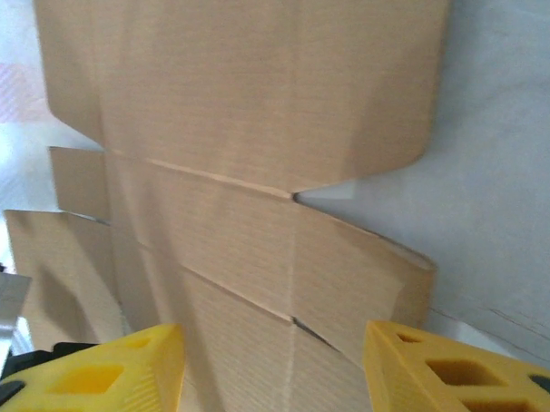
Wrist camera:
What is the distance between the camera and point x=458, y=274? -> About 9.4 centimeters from the camera.
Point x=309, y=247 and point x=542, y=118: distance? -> Approximately 7.4 centimeters.
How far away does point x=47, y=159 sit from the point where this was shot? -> Point x=47, y=159 sits about 28.3 centimeters away.
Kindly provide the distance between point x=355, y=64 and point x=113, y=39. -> roughly 14.0 centimeters
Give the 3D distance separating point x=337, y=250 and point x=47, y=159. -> Somewhere around 26.8 centimeters.
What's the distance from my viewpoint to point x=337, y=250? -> I'd estimate 11.7 centimeters.
